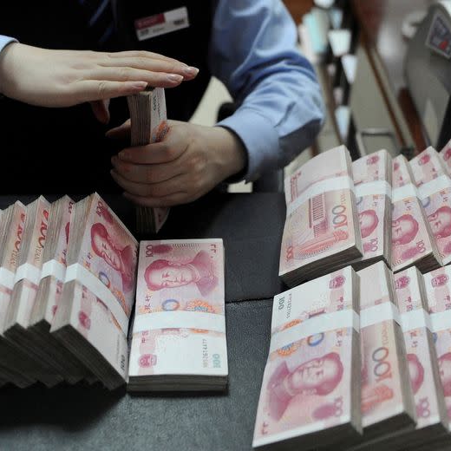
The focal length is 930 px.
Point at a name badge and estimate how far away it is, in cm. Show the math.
Pixel: (161, 23)
Endpoints: (135, 32), (187, 15)
Size in the image = √((187 − 135)² + (32 − 15)²) = 55 px
True size ≈ 6.8 cm
Depth = focal length × true size ÷ size in the image = 930 × 6.8 ÷ 55 = 115.0 cm
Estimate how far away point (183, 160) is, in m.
1.028
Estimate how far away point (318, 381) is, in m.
0.842
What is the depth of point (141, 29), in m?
1.150
